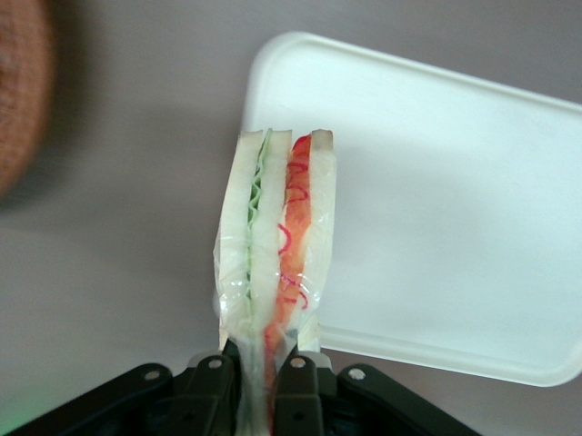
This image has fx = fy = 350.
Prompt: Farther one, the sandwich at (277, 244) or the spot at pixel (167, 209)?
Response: the spot at pixel (167, 209)

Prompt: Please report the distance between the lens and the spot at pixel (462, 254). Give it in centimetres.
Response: 31.4 centimetres

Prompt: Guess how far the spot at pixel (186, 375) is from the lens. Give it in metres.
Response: 0.118 metres

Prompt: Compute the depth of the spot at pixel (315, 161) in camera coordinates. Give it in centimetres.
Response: 14.2 centimetres

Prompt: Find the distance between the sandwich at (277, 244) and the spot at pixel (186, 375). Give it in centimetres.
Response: 5.4 centimetres

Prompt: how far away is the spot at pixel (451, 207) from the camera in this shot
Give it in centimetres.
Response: 29.6 centimetres

